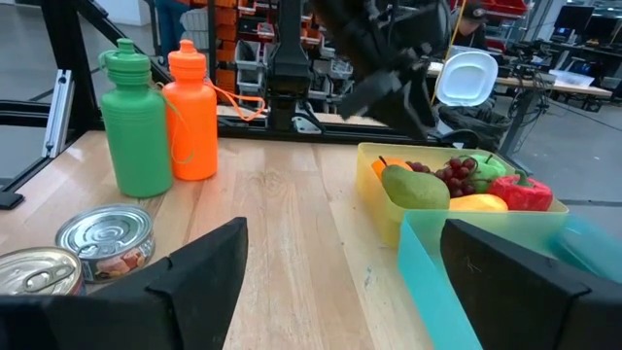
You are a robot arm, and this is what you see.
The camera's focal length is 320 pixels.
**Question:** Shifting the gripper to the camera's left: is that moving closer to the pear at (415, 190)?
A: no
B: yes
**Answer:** A

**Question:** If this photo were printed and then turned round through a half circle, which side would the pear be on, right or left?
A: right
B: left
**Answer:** B

